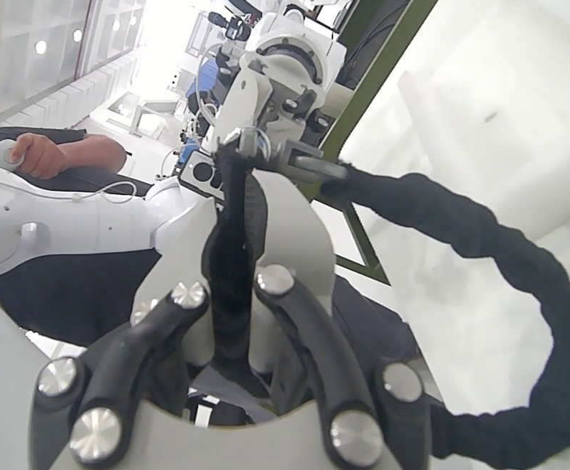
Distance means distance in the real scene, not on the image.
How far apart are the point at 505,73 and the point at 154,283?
0.38 metres

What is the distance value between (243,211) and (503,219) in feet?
0.72

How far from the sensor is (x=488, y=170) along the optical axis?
0.32 meters

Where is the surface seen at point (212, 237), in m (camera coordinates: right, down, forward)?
(-0.022, 0.001, 0.107)

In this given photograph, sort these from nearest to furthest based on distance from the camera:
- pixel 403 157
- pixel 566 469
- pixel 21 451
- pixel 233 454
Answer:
1. pixel 233 454
2. pixel 566 469
3. pixel 21 451
4. pixel 403 157

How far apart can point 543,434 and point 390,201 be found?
0.554ft

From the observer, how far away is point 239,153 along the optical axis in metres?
0.13

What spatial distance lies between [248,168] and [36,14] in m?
5.99

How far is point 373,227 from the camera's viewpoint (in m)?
0.47

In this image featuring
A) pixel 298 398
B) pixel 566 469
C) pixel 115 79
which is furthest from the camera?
pixel 115 79

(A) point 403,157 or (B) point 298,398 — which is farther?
(A) point 403,157

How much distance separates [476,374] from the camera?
286 mm

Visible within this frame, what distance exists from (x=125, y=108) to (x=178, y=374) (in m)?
6.34

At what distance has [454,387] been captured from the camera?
29.8 cm

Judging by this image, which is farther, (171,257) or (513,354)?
(513,354)

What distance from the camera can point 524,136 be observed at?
29.6cm

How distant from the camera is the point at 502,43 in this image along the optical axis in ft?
1.13

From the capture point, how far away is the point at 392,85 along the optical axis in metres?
0.55

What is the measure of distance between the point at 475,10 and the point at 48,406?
1.697 feet

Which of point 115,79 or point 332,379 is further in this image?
point 115,79

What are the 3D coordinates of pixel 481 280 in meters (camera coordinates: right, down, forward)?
(0.161, 0.037, 0.309)

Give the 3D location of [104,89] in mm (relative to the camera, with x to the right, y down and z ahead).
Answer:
(-3009, -2445, 5234)

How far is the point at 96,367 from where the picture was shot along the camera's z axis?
71 mm
